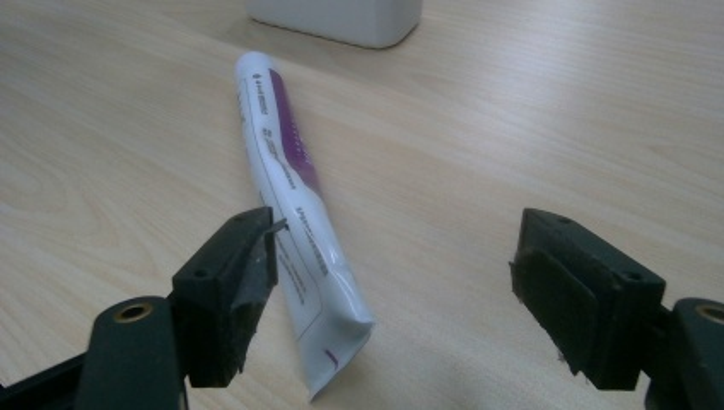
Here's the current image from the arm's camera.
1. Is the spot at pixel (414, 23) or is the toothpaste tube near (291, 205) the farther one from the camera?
the spot at pixel (414, 23)
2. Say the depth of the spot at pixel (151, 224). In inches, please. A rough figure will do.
7 inches
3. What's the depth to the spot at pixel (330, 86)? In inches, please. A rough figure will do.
10 inches
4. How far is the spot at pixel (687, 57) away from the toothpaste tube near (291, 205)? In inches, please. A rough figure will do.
11 inches
